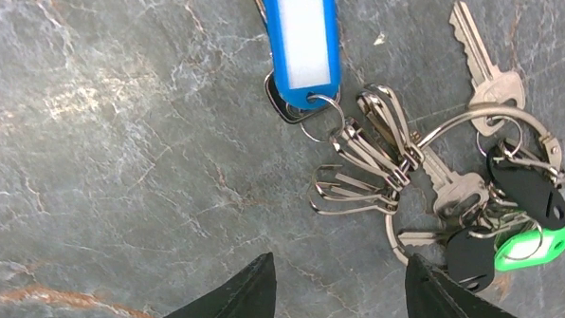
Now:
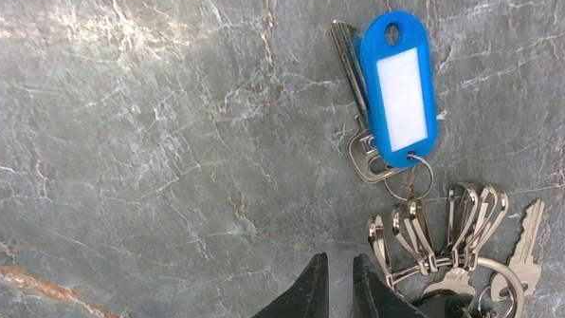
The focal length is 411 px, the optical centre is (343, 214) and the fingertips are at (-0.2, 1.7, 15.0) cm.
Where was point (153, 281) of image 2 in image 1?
[162, 270]
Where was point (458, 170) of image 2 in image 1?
[414, 90]
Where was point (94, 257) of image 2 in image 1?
[103, 259]
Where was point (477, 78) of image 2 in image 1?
out of view
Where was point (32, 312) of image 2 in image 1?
out of view
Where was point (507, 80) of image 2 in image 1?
out of view
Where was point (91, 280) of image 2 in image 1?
[107, 281]
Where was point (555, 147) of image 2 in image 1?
[505, 42]
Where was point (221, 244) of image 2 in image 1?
[213, 219]
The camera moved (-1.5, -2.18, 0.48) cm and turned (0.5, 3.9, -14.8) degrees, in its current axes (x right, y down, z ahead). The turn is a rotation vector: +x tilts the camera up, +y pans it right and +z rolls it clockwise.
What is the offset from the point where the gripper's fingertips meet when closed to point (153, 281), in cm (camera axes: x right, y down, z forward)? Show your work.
Same point in image 1: (162, 270)
Lens distortion: small
With the camera's turn undone = (162, 270) rotated by (-0.5, -3.9, 14.8) degrees = (118, 222)
Shift in y = 222 - 281 = -59 px
Pixels from centre = 222 - 214 = 8 px
Depth = (focal length * move down - pixels from centre * move ahead) / shift = (411 * (-2.18) - 8 * 0.48) / (-59) = (-895.98 - 3.84) / (-59) = -899.82 / (-59) = 15.3 cm
Right of the camera = (x - centre x) * depth / focal length = (153 - 343) * 15.3 / 411 = -7.1 cm
Down from the camera = (y - centre y) * depth / focal length = (281 - 214) * 15.3 / 411 = 2.5 cm
Offset = (right, down, depth) - fingertips = (-7.1, 2.5, 15.3) - (-0.2, 1.7, 15.0) = (-6.9, 0.8, 0.3) cm
Between the fingers? no
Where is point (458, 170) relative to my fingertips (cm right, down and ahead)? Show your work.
Same point in image 1: (414, 90)
Lens distortion: small
With the camera's turn undone = (414, 90) rotated by (-0.5, -3.9, 14.8) degrees = (414, 114)
Shift in y = 114 - 170 = -56 px
Pixels from centre = 114 - 214 = -100 px
Depth = (focal length * move down - pixels from centre * move ahead) / shift = (411 * (-2.18) - (-100) * 0.48) / (-56) = (-895.98 - (-48)) / (-56) = -847.98 / (-56) = 15.1 cm
Right of the camera = (x - centre x) * depth / focal length = (458 - 343) * 15.1 / 411 = 4.2 cm
Down from the camera = (y - centre y) * depth / focal length = (170 - 214) * 15.1 / 411 = -1.6 cm
Offset = (right, down, depth) - fingertips = (4.2, -1.6, 15.1) - (-0.2, 1.7, 15.0) = (4.4, -3.3, 0.1) cm
Between the fingers? no
